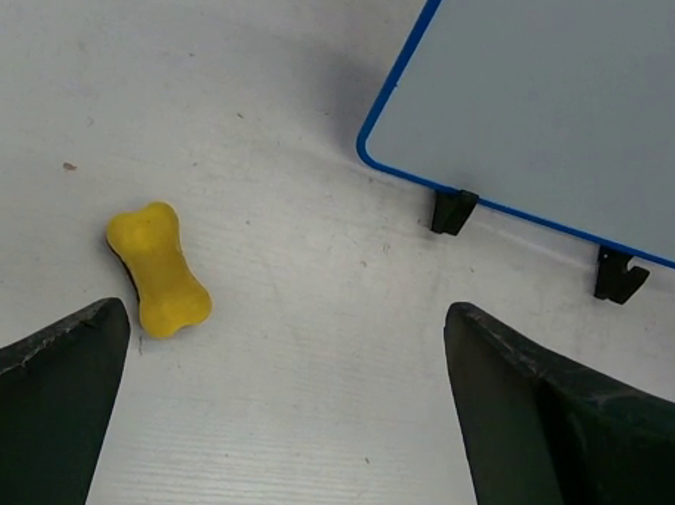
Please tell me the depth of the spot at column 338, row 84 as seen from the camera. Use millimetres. Around 387 mm
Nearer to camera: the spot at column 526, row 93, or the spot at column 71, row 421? The spot at column 71, row 421
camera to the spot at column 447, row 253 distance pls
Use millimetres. Around 402 mm
